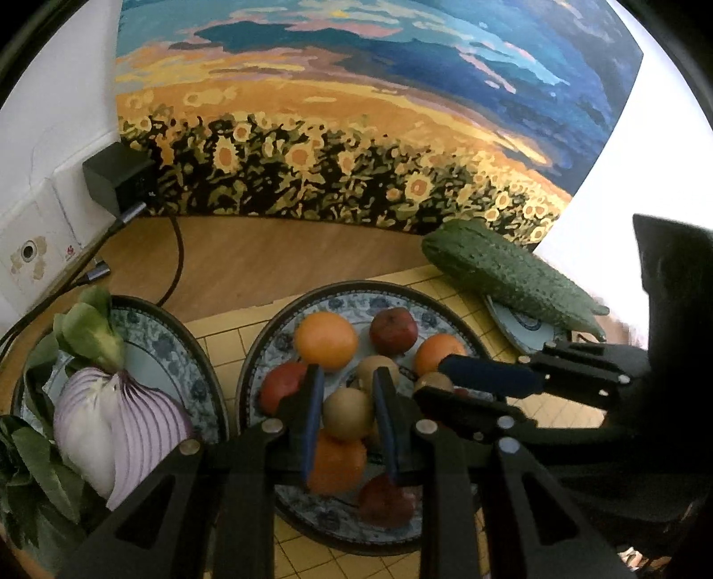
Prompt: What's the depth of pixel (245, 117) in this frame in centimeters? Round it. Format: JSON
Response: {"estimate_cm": 16}

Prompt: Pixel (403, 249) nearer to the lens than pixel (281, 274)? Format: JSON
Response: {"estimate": false}

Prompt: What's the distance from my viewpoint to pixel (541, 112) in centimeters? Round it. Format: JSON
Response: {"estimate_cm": 16}

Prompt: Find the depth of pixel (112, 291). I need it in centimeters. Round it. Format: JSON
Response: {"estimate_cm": 16}

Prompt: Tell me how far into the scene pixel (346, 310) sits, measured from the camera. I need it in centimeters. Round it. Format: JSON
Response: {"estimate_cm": 19}

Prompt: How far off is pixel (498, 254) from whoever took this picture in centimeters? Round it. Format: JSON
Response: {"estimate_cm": 20}

